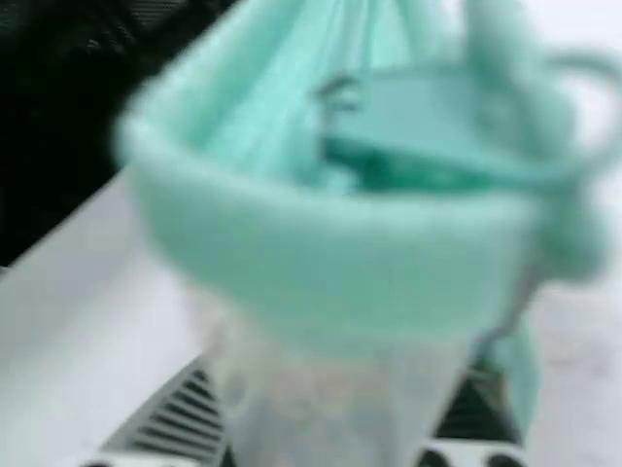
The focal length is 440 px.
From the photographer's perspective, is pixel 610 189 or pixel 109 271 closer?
pixel 610 189

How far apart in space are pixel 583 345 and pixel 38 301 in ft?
1.168

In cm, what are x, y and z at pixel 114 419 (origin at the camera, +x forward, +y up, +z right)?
(26.4, -11.0, -11.8)

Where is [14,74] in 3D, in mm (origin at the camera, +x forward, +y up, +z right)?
(404, 148, -273)

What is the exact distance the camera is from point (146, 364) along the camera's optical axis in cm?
27.5

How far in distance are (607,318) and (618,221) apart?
0.171 ft

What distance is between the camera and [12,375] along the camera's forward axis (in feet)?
1.000

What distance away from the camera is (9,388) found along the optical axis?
0.300 metres

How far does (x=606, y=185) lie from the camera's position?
0.773 ft

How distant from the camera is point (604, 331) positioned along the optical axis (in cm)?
20.6

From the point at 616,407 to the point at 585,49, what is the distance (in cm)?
21.9

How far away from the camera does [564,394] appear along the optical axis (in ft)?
0.652

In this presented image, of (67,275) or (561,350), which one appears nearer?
(561,350)

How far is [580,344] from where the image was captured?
0.207 meters

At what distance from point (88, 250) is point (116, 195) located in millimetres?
50

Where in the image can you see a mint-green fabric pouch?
(330, 253)

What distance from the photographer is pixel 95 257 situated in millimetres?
334

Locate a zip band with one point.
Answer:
(437, 127)
